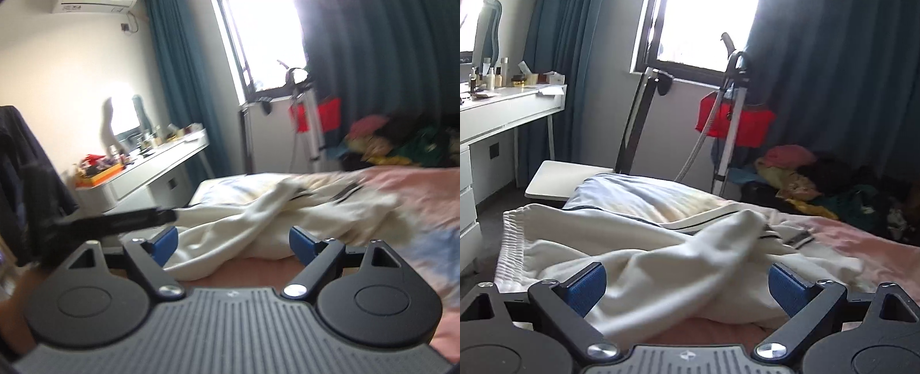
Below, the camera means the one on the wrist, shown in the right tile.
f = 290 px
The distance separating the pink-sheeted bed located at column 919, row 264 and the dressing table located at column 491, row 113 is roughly 165.4 cm.
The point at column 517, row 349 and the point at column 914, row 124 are 219.9 cm apart.
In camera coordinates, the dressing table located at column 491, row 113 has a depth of 98.9 cm.
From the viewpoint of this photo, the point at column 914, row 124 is 150.5 cm away.
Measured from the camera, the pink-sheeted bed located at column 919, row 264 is 62.4 cm away.
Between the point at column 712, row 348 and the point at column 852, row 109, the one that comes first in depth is the point at column 712, row 348.
